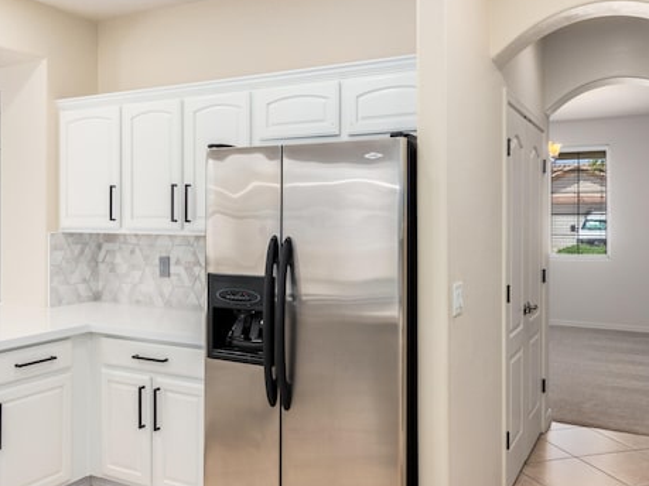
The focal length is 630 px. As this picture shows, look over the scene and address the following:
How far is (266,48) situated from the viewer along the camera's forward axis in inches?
141

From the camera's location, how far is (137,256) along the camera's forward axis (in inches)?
157

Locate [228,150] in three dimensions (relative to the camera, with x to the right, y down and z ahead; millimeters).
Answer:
(-398, -382, 2605)

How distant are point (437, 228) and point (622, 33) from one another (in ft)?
9.01

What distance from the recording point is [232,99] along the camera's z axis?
3257 millimetres

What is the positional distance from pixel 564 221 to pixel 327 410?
292 inches

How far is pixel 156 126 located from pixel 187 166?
0.31m

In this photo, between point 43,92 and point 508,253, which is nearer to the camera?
point 508,253

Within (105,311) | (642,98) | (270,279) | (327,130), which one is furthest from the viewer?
(642,98)

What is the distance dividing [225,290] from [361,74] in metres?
1.16

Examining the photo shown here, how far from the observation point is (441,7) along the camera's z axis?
2246 mm

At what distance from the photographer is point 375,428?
2274mm

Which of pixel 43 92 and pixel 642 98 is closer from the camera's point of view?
pixel 43 92

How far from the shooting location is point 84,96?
392 centimetres

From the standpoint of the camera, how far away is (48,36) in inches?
150

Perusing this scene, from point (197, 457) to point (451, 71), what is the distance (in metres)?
2.04

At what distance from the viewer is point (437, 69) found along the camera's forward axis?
88.6 inches

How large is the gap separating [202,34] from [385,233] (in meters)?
2.18

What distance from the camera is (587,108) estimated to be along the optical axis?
24.8 ft

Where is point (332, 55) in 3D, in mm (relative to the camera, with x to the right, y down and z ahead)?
(44, -1003, 3401)

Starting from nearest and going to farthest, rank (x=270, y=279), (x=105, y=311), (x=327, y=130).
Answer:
(x=270, y=279) < (x=327, y=130) < (x=105, y=311)

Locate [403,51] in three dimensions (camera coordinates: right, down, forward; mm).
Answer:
(401, -972, 3233)

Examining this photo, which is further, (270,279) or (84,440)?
(84,440)
